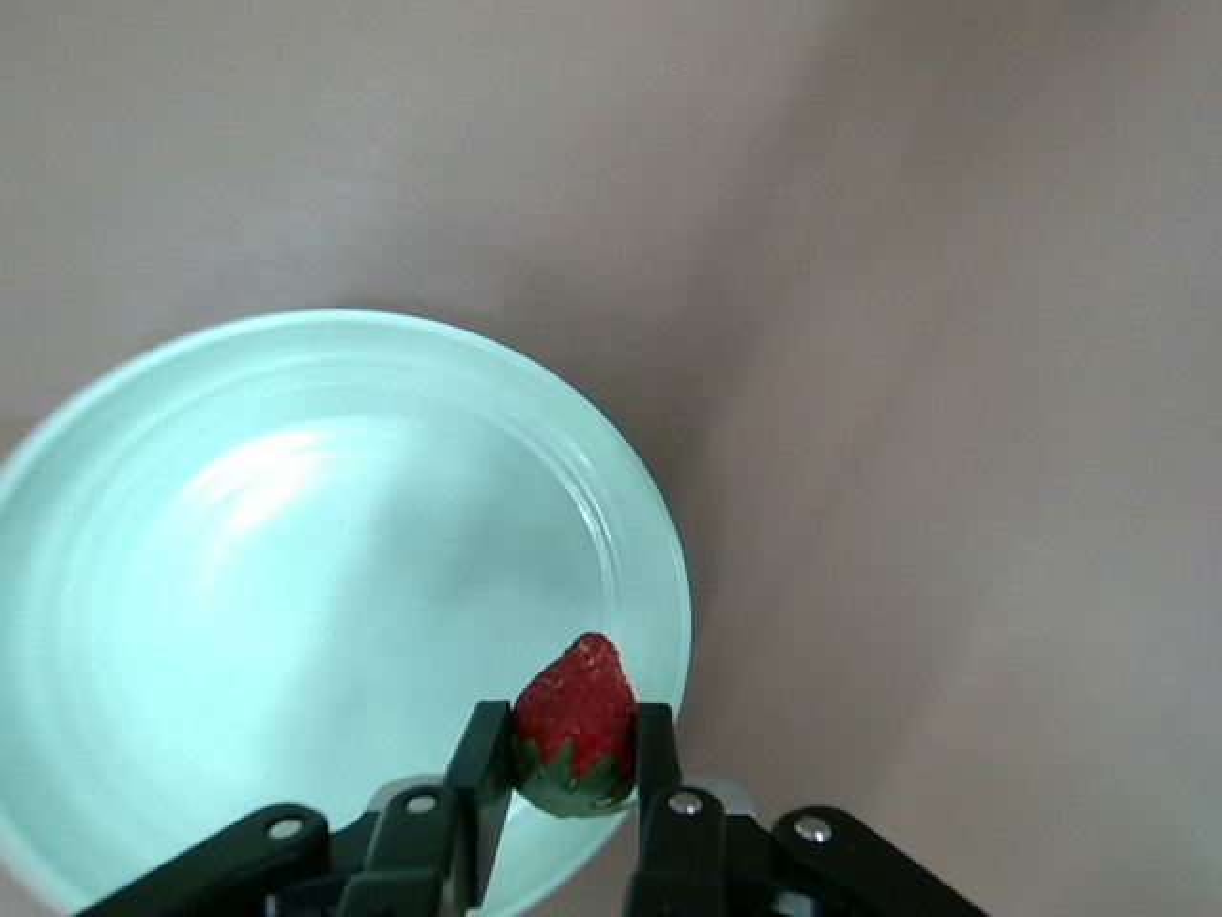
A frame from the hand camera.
<question>Any idea how wide the strawberry is in cm? Answer in JSON.</question>
<answer>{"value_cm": 2.5}</answer>
